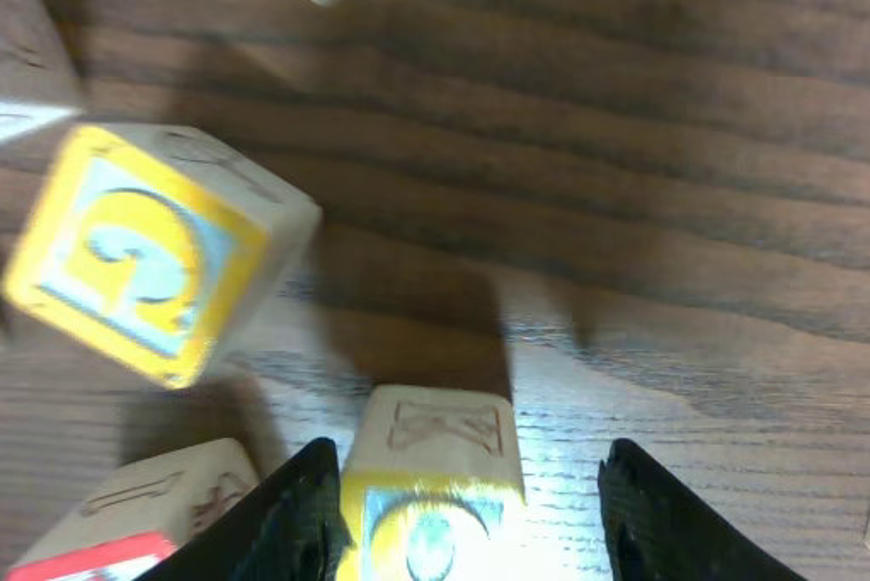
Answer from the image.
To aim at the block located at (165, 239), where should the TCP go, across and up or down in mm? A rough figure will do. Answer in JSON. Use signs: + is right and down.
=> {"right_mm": -42, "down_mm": -42}
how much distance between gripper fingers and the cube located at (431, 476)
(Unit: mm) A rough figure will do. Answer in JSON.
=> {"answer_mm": 9}
